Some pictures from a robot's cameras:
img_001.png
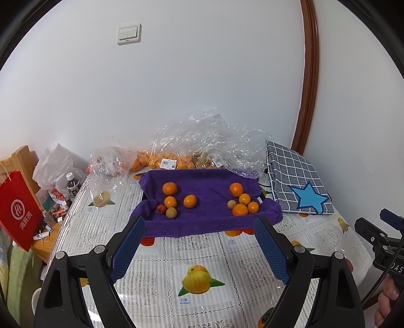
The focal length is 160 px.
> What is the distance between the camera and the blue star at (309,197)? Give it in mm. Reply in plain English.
The blue star at (309,197) is at a depth of 420mm.
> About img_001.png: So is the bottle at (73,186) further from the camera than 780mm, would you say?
No
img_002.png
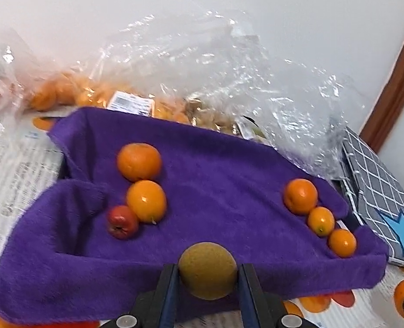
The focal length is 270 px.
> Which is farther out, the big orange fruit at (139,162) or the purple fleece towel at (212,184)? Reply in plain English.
For the big orange fruit at (139,162) versus the purple fleece towel at (212,184), the deeper object is the purple fleece towel.
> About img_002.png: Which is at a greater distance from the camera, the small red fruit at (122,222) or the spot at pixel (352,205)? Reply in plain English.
Between the small red fruit at (122,222) and the spot at pixel (352,205), the greater distance from the camera belongs to the spot at pixel (352,205).
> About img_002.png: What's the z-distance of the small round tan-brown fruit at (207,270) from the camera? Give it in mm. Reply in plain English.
The small round tan-brown fruit at (207,270) is at a depth of 109mm.
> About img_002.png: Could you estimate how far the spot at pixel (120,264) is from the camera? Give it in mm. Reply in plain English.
The spot at pixel (120,264) lies at roughly 128mm from the camera.
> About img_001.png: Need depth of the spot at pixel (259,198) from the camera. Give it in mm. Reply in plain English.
The distance from the camera to the spot at pixel (259,198) is 432mm.
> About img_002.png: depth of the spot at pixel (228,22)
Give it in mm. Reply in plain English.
In camera coordinates, the spot at pixel (228,22) has a depth of 323mm.
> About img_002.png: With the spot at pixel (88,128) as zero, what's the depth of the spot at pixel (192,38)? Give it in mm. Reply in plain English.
From the camera, the spot at pixel (192,38) is more distant than the spot at pixel (88,128) by 133mm.
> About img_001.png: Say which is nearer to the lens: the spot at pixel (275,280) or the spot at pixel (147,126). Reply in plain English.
In the depth comparison of the spot at pixel (275,280) and the spot at pixel (147,126), the closer one is the spot at pixel (275,280).
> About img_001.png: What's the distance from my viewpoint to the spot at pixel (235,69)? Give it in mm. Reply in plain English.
The z-distance from the camera to the spot at pixel (235,69) is 493mm.
